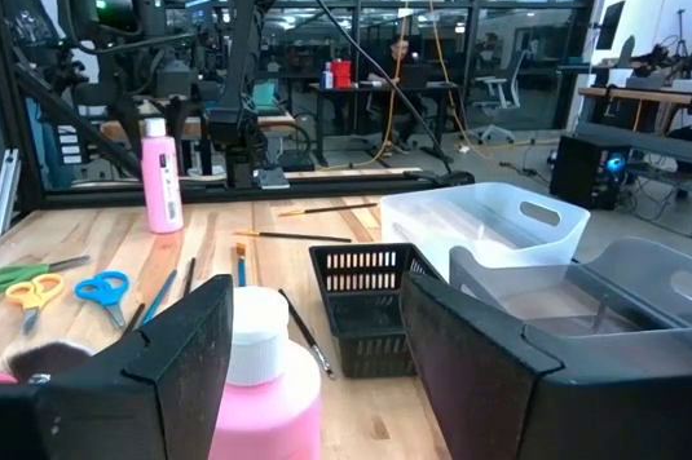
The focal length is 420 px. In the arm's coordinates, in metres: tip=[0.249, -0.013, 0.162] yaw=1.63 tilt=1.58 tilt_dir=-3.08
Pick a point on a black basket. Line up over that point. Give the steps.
Black basket: at (358, 270)
Spot straight below the gripper: below the image
Gap right in the image ≈ 0.059 m
Gap up in the image ≈ 0.307 m
Image right, in the arm's axes = (cos(yaw), sin(yaw)) = (cos(1.63), sin(1.63)) = (-0.059, 0.998)
Image up, in the arm's axes = (-sin(yaw), cos(yaw)) = (-0.998, -0.059)
Move = gap right * image right + gap up * image up = 0.059 * (-0.059, 0.998) + 0.307 * (-0.998, -0.059) = (-0.310, 0.041) m
Target = tip + move = (0.249, -0.013) + (-0.310, 0.041) = (-0.061, 0.028) m
Length of the move = sqrt((-0.310)^2 + 0.041^2) = 0.313 m
Lined up to begin with (within 0.02 m)? 0.313 >= 0.02, so no
